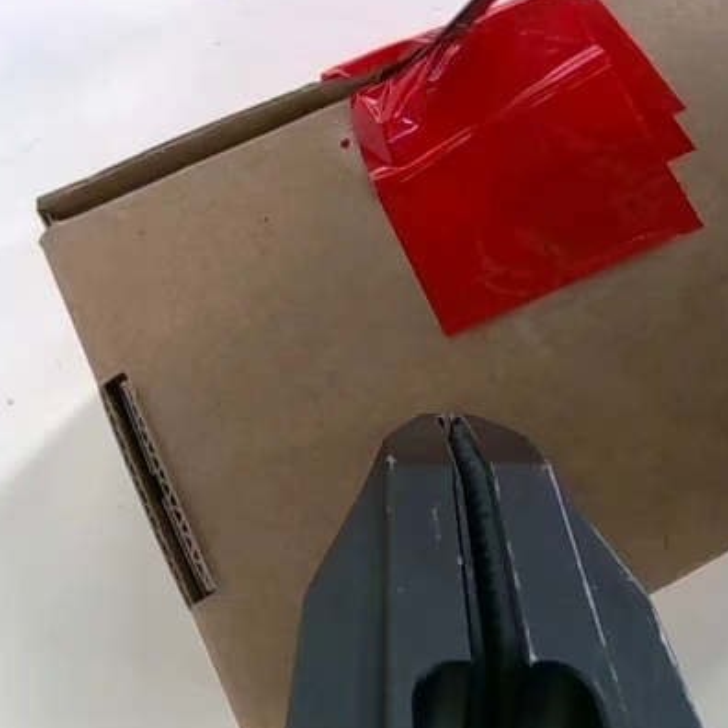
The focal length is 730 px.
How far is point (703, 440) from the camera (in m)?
0.102
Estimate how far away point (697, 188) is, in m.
0.112
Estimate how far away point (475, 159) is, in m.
0.115
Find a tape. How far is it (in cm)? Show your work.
Position in the image: (528, 147)
Opposite edges: (386, 211), (667, 88)
Span in the image = sqrt((667 - 386)^2 + (211 - 88)^2) = 307 px
Actual span ≈ 5.0 cm
Distance = focal length * actual span / span in the image = 730 * 5.0 / 307 = 11.9 cm
